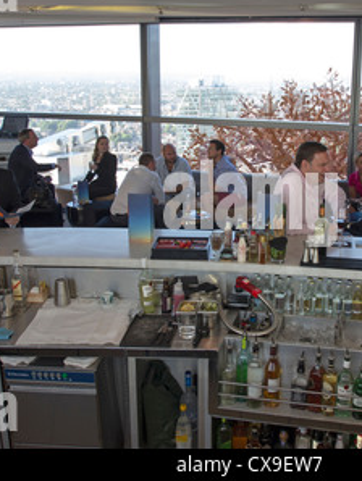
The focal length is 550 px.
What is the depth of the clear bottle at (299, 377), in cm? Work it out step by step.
Endpoints: (303, 351), (297, 408)
True size ~ 28.3 cm
Size in the image = sqrt((303 - 297)**2 + (408 - 351)**2) = 57 px
Depth = focal length * true size / size in the image = 550 * 28.3 / 57 = 273.1 cm
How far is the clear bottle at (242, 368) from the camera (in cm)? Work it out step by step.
Endpoints: (244, 336), (240, 402)
True size ~ 33.7 cm
Size in the image = sqrt((244 - 240)**2 + (402 - 336)**2) = 66 px
Depth = focal length * true size / size in the image = 550 * 33.7 / 66 = 280.8 cm
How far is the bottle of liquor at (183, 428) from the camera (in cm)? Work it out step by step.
Endpoints: (182, 402), (184, 448)
True size ~ 24.4 cm
Size in the image = sqrt((184 - 182)**2 + (448 - 402)**2) = 46 px
Depth = focal length * true size / size in the image = 550 * 24.4 / 46 = 291.7 cm
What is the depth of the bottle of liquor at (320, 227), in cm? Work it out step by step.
Endpoints: (321, 203), (319, 246)
True size ~ 23.9 cm
Size in the image = sqrt((321 - 319)**2 + (246 - 203)**2) = 43 px
Depth = focal length * true size / size in the image = 550 * 23.9 / 43 = 305.7 cm
